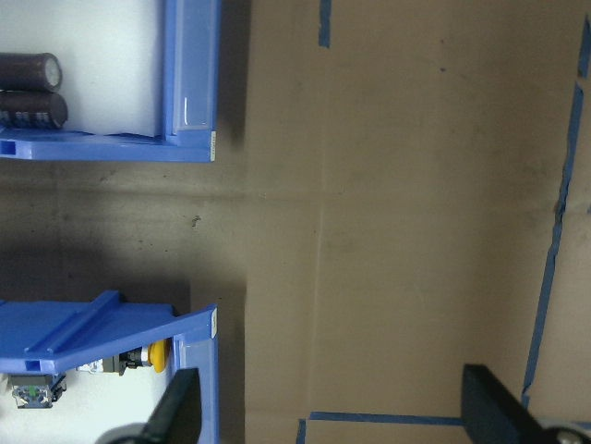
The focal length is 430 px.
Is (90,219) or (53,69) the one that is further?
(90,219)

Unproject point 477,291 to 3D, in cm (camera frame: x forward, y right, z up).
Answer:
(43.4, 18.2, -7.2)

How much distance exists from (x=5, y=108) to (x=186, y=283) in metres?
0.215

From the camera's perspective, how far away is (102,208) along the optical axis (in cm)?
41.4

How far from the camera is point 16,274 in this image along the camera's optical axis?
427 millimetres

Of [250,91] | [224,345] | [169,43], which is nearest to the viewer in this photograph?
[169,43]

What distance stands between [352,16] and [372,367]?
34.5 centimetres

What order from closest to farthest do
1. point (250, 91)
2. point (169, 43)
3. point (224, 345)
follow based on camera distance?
point (169, 43) < point (250, 91) < point (224, 345)

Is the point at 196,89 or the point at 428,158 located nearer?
the point at 196,89

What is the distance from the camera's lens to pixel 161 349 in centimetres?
38.4

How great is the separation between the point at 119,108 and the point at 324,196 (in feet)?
0.660

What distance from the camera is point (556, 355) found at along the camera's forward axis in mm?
449

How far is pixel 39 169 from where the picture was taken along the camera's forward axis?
1.331 ft

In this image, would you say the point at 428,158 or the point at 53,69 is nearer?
the point at 53,69

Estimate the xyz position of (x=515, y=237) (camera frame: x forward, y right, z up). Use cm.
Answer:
(42.2, 21.4, -1.6)

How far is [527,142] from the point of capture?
403mm

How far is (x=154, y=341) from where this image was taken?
1.152 ft

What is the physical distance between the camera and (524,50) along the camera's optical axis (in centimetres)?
38.6

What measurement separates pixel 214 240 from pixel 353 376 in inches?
8.03

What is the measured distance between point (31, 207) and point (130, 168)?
106 mm

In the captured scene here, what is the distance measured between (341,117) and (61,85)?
0.249 meters

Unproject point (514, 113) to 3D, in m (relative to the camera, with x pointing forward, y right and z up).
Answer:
(0.398, 0.201, 0.101)

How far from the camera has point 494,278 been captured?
1.415ft
